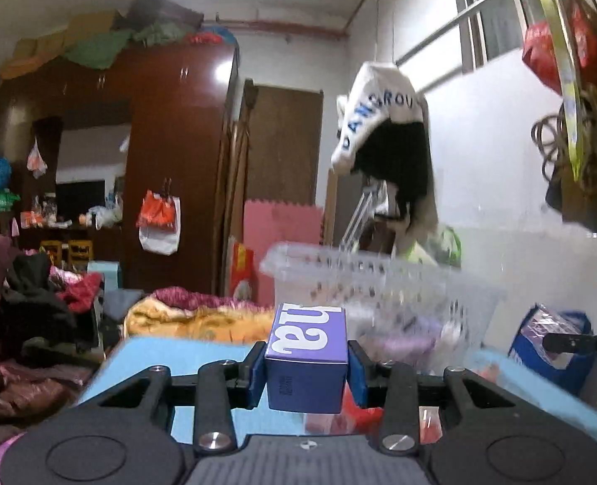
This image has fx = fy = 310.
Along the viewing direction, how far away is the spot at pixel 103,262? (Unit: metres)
Roughly 2.157 metres from the viewpoint.
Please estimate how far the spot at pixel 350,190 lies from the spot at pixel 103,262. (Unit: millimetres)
~2195 millimetres
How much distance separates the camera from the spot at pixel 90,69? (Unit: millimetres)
Its depth is about 1996 millimetres.
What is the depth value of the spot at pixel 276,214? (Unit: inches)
It's about 111.1 inches away.
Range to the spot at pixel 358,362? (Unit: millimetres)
Its depth is about 115 millimetres.
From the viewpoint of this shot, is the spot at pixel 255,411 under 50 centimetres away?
yes
